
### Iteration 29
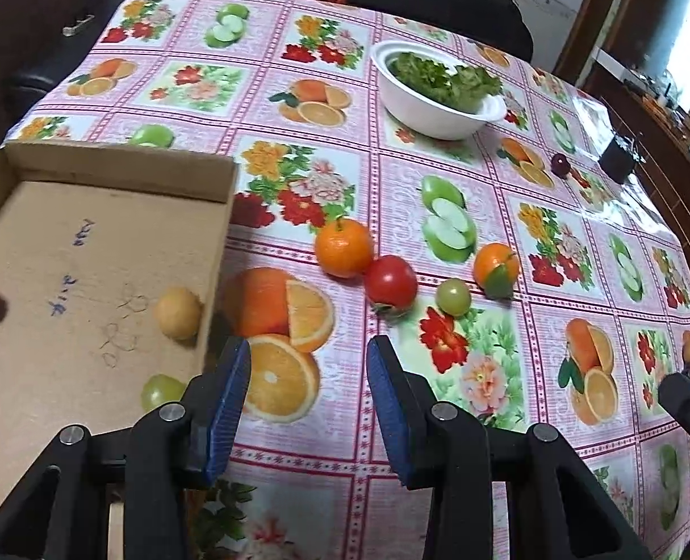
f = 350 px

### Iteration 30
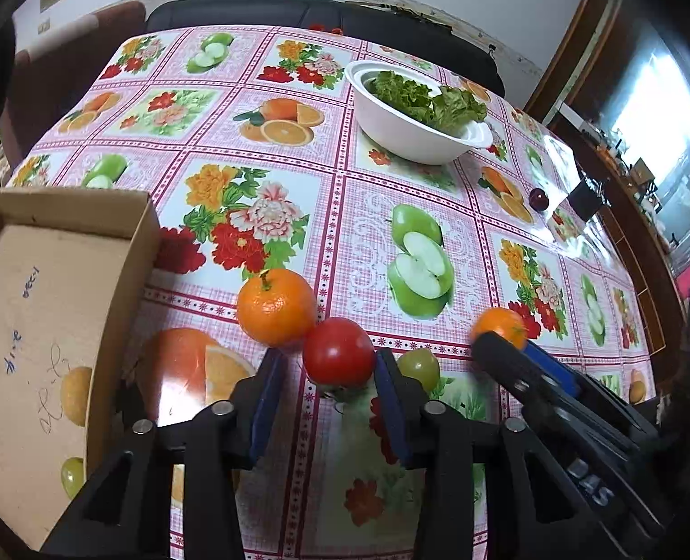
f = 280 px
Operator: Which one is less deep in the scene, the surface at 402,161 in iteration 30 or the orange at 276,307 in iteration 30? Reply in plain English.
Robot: Of the surface at 402,161 in iteration 30 and the orange at 276,307 in iteration 30, the shallower in depth is the orange at 276,307 in iteration 30.
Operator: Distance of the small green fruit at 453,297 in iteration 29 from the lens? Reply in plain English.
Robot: Judging by eye, the small green fruit at 453,297 in iteration 29 is 209 mm from the camera.
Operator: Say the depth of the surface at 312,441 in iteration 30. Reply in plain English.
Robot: Relative to the camera, the surface at 312,441 in iteration 30 sits at a depth of 110 mm.
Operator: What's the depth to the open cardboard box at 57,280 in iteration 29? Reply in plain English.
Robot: The estimated depth of the open cardboard box at 57,280 in iteration 29 from the camera is 157 mm.
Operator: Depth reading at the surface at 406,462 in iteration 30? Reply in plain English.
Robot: Relative to the camera, the surface at 406,462 in iteration 30 sits at a depth of 66 mm.
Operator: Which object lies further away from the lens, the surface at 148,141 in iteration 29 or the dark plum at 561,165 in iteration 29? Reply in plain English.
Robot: Of the surface at 148,141 in iteration 29 and the dark plum at 561,165 in iteration 29, the one sitting further away is the dark plum at 561,165 in iteration 29.
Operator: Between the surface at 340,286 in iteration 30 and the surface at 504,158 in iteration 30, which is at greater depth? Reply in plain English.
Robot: Of the surface at 340,286 in iteration 30 and the surface at 504,158 in iteration 30, the one with the larger depth is the surface at 504,158 in iteration 30.
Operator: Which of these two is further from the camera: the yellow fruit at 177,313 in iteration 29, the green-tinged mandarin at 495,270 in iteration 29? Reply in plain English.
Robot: Comparing the yellow fruit at 177,313 in iteration 29 with the green-tinged mandarin at 495,270 in iteration 29, the object at greater depth is the green-tinged mandarin.
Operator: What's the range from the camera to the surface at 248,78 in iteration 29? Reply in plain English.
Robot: The camera sees the surface at 248,78 in iteration 29 at a depth of 312 mm.
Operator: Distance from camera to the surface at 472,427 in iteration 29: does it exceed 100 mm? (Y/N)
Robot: N
